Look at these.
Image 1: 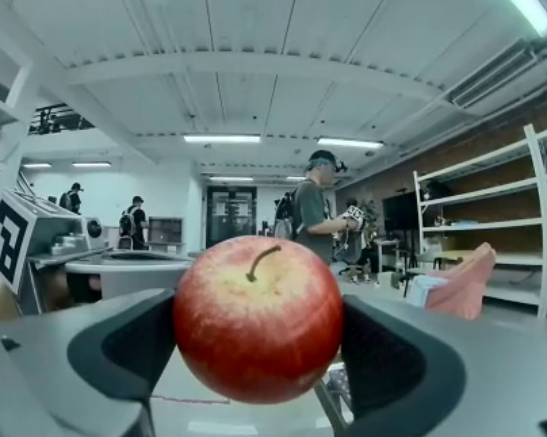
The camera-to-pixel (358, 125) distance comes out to 3.1 m.
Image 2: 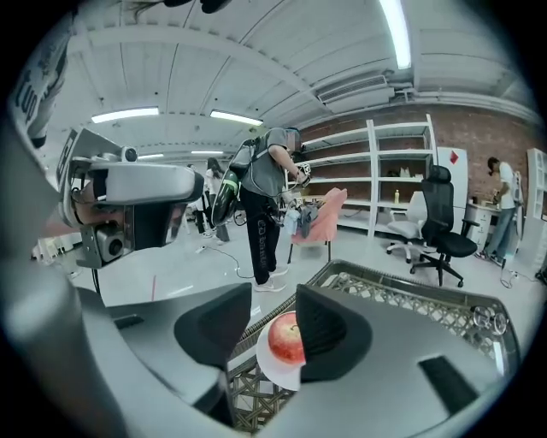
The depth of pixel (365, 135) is 1.8 m.
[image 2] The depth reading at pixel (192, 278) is 1.2 m.
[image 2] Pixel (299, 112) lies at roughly 2.6 m from the camera.
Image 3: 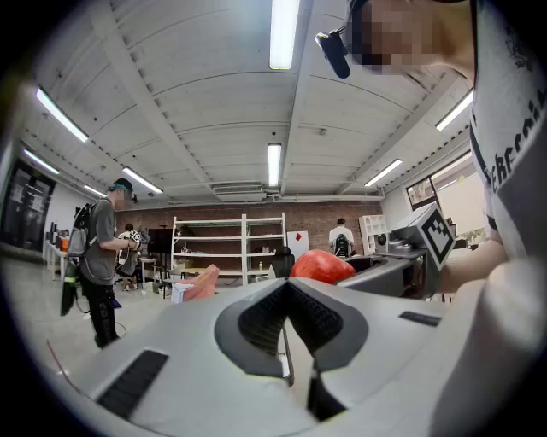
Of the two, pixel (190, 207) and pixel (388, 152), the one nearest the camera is pixel (388, 152).
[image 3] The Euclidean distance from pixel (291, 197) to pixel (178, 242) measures 3.4 m.
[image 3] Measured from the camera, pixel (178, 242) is 2.9 m away.
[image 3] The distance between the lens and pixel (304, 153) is 2.3 m.
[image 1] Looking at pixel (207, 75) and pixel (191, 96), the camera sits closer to pixel (207, 75).
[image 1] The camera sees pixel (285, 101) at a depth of 2.5 m.
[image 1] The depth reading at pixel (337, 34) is 1.3 m.
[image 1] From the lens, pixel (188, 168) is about 4.4 m away.
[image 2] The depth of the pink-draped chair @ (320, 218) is 1.2 m.
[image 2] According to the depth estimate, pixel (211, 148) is 4.0 m from the camera.
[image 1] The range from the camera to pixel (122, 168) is 4.1 m.
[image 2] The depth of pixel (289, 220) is 1.3 m.
